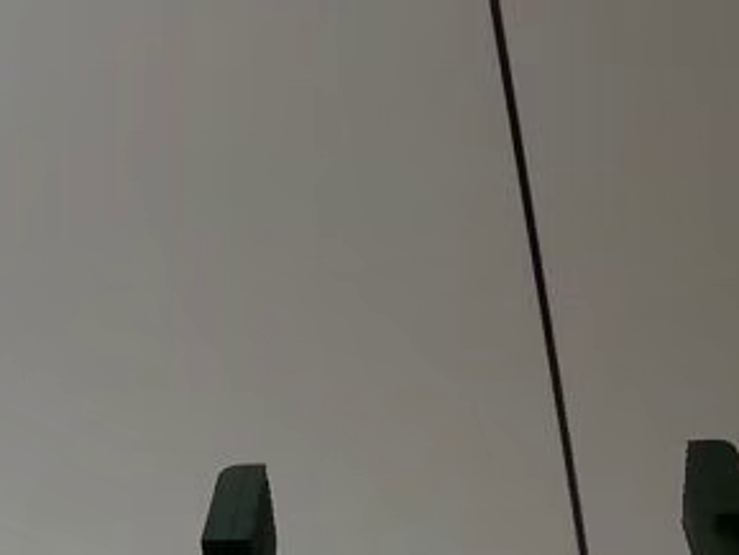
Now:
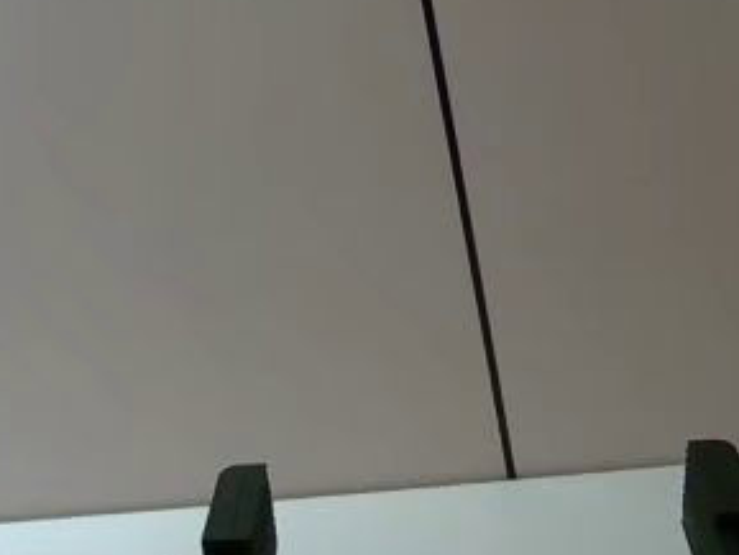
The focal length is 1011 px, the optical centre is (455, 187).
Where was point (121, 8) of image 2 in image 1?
[207, 100]
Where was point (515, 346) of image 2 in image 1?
[592, 443]
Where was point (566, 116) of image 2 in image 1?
[649, 211]
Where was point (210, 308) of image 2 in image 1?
[284, 397]
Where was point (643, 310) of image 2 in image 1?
[725, 409]
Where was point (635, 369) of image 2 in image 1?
hidden
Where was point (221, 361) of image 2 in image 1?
[292, 452]
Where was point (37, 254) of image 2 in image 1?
[113, 340]
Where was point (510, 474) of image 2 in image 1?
out of view
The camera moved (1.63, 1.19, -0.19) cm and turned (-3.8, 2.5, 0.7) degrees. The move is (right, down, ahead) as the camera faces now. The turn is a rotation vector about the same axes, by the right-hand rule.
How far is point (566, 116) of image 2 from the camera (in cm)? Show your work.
Match in image 1: (649, 211)
Lens distortion: small
With the camera's turn undone = (649, 211) rotated by (3.8, -2.5, -0.7) degrees = (604, 142)
Parallax in x = 604 - 566 = 38 px
Pixels from centre = 604 - 455 = 149 px
Depth = (focal length × move right - pixels from centre × move ahead) / parallax = (1011 × 1.63 - 149 × (-0.19)) / 38 = (1647.93 - (-28.31)) / 38 = 1676.24 / 38 = 44.1 cm
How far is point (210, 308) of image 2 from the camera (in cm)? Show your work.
Match in image 1: (284, 397)
Lens distortion: small
With the camera's turn undone = (284, 397) rotated by (3.8, -2.5, -0.7) degrees = (243, 332)
Parallax in x = 243 - 210 = 33 px
Pixels from centre = 243 - 455 = -212 px
Depth = (focal length × move right - pixels from centre × move ahead) / parallax = (1011 × 1.63 - (-212) × (-0.19)) / 33 = (1647.93 - 40.28) / 33 = 1607.65 / 33 = 48.7 cm
